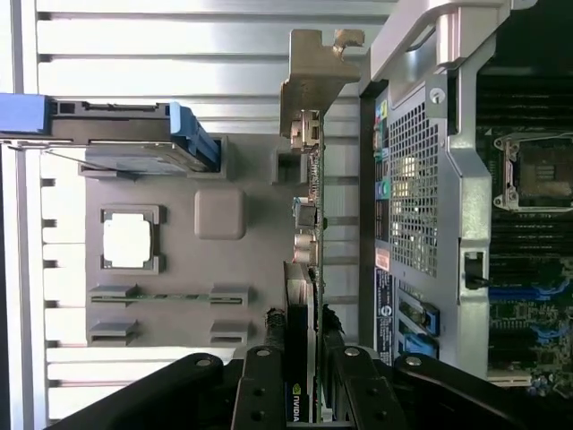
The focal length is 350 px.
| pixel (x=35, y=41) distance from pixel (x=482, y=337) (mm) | 445 |
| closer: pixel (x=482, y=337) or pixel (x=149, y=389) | pixel (x=149, y=389) |
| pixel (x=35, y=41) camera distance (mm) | 338 |
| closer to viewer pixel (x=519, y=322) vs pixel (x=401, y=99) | pixel (x=401, y=99) |
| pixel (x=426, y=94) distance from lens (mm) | 194 |
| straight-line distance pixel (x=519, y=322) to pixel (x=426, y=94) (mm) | 267 |
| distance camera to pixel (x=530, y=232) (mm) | 334 |
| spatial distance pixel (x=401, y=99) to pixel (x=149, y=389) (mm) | 252 |
